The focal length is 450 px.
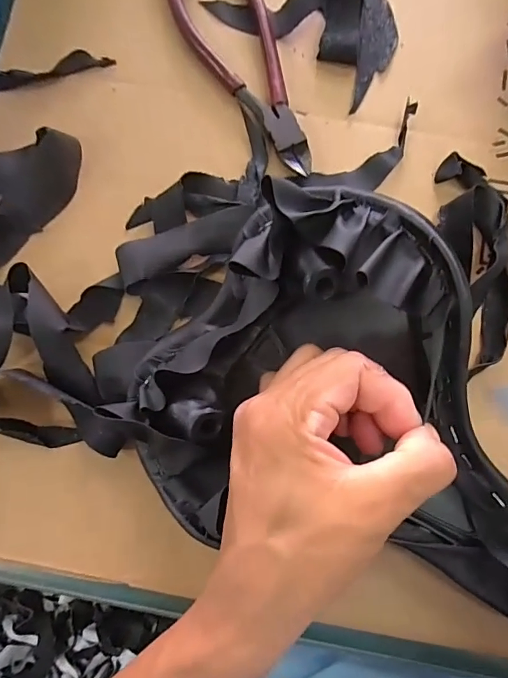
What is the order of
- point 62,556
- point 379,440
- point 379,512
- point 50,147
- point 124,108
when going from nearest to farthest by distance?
point 379,512
point 379,440
point 62,556
point 50,147
point 124,108

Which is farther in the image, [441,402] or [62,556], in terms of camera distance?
[62,556]

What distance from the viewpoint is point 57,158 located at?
284 mm

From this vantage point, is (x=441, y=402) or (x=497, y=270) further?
(x=497, y=270)

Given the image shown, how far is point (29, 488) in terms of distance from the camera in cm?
25.3

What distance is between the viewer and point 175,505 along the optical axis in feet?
0.689

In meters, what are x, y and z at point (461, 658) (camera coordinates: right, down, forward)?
(0.119, 0.183, 0.233)

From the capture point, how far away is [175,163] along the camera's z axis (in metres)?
0.305

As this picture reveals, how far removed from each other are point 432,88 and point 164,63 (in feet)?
0.564

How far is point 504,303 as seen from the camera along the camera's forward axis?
0.255m

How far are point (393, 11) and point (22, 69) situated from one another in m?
0.241

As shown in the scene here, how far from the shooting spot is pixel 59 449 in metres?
0.258

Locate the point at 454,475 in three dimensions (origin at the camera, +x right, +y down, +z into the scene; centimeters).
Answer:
(7.1, 4.9, 15.1)

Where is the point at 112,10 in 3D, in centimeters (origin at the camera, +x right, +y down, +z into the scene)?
(-9.1, -21.3, 32.5)

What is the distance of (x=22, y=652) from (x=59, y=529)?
0.854 metres

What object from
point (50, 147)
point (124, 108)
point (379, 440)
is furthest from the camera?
point (124, 108)

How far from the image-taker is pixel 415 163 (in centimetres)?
28.6

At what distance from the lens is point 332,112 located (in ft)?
0.973

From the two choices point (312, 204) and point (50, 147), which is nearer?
point (312, 204)

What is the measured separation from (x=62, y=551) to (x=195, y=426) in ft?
0.400

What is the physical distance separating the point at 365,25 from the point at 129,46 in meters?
0.152

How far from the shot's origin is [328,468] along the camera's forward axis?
0.151 metres

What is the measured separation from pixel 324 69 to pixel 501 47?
11.5 centimetres
